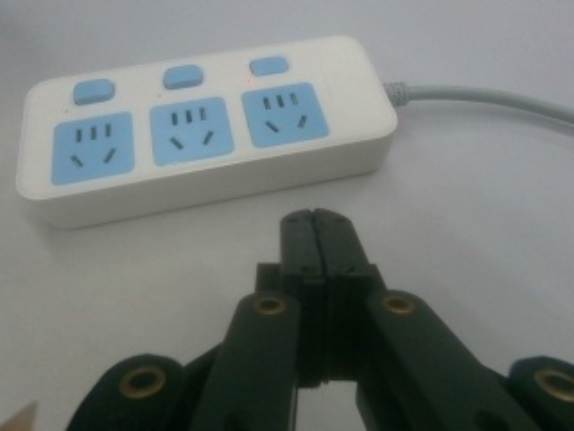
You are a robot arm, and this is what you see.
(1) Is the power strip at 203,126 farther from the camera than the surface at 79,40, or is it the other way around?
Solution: surface at 79,40
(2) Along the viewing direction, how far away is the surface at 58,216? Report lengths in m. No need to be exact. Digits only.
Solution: 0.16
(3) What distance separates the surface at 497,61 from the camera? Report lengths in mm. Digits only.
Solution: 241
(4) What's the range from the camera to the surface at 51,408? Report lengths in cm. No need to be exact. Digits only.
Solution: 14
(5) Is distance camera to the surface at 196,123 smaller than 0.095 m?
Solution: No
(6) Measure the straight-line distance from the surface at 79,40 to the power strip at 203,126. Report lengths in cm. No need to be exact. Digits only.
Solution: 14
